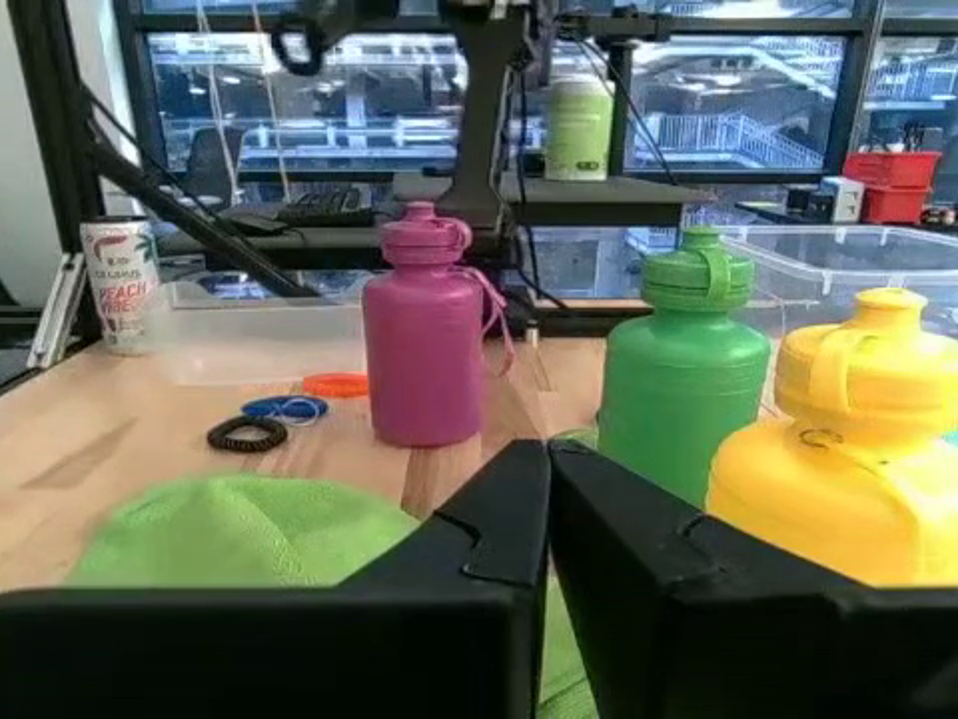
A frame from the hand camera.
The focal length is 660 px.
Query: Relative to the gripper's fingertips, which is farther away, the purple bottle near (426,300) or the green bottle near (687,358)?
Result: the purple bottle
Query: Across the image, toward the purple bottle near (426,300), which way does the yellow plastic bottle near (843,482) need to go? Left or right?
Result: left
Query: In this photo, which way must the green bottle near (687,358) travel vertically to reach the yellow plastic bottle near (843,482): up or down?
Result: down
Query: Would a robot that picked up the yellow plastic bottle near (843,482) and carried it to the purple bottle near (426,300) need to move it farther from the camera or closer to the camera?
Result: farther
